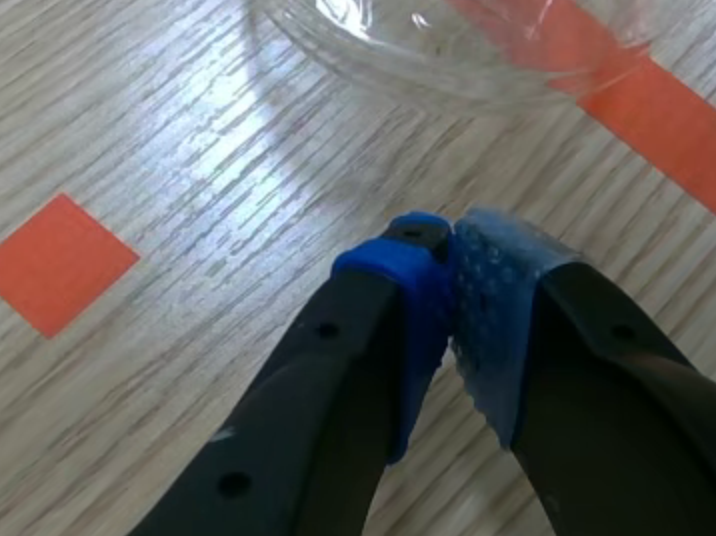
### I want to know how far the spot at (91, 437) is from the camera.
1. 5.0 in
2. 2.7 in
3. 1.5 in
1. 5.0 in

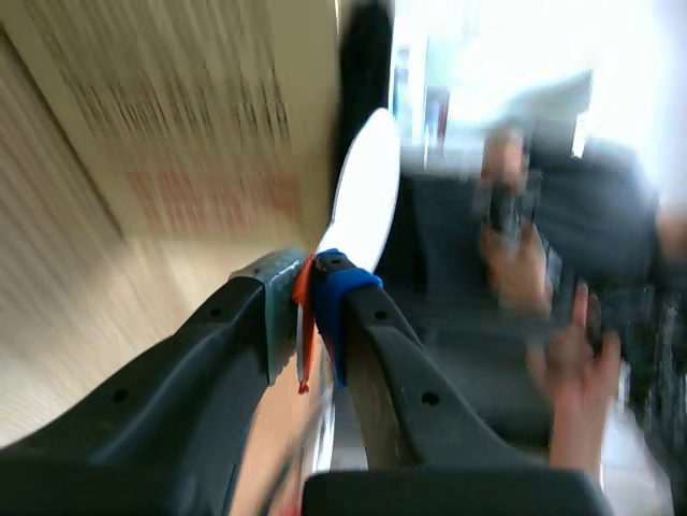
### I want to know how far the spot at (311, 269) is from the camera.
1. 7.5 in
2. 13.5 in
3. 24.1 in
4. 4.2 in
4. 4.2 in

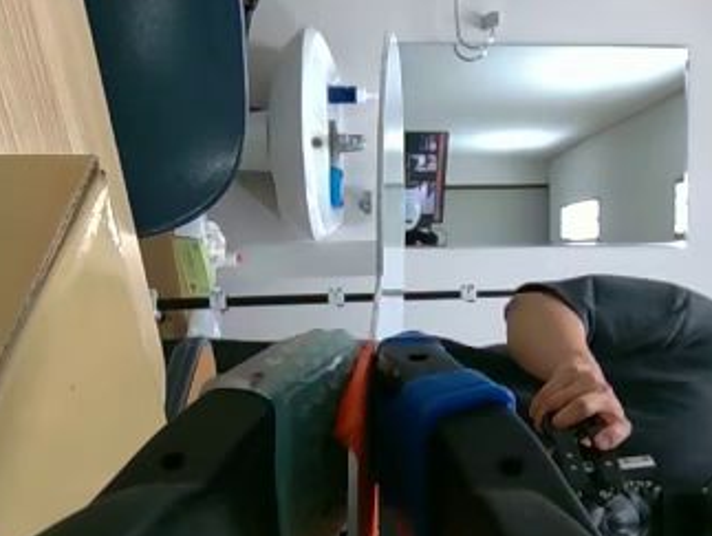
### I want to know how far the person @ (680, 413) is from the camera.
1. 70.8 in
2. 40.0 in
2. 40.0 in

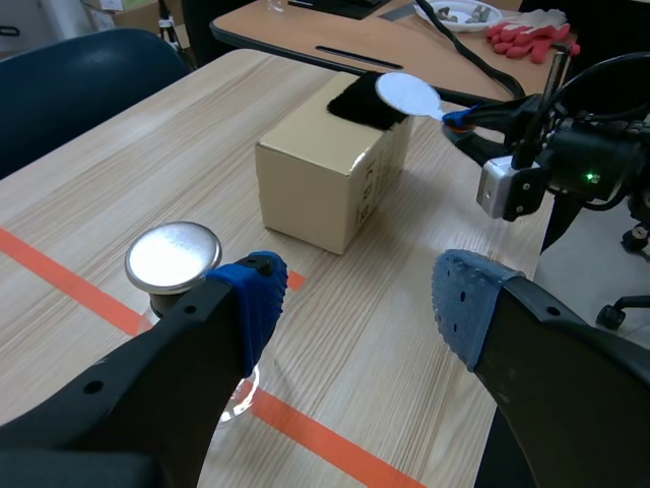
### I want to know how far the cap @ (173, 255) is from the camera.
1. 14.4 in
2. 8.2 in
2. 8.2 in

